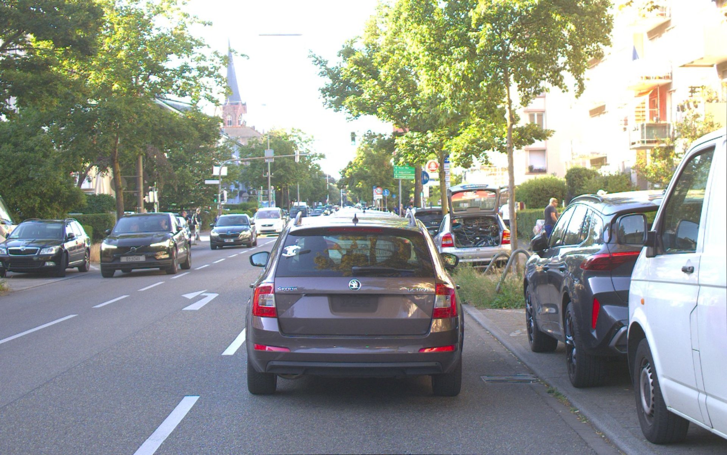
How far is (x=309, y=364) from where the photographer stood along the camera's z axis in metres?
9.39

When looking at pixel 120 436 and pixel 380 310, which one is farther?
pixel 380 310

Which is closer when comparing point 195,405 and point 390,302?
point 390,302

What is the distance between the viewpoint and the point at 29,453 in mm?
8127

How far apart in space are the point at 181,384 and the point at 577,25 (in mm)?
10461

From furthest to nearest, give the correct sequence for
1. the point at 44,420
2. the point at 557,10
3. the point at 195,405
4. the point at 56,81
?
the point at 56,81 > the point at 557,10 > the point at 195,405 > the point at 44,420

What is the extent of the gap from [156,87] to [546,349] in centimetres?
3028

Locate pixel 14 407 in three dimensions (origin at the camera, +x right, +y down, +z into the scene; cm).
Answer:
(-270, 143, 1010)

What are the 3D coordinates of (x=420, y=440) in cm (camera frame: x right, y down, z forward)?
(39, 143, 863)

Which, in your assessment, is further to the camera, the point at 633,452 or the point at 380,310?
the point at 380,310

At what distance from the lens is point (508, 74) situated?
67.9 ft

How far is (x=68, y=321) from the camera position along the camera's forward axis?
1849cm

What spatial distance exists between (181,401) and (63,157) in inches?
1203

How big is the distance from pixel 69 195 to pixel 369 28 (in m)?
13.1

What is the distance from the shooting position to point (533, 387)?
446 inches

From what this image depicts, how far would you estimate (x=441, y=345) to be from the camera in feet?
31.0

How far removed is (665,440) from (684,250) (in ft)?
3.86

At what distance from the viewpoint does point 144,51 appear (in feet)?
144

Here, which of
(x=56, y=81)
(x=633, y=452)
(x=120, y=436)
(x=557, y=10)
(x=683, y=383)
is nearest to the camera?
(x=683, y=383)

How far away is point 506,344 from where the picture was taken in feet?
48.8

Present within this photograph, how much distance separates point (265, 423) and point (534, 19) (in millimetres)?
13518

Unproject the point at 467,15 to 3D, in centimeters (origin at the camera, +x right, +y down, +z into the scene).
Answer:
(167, -324, 2043)

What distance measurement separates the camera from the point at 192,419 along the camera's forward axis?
9.49m
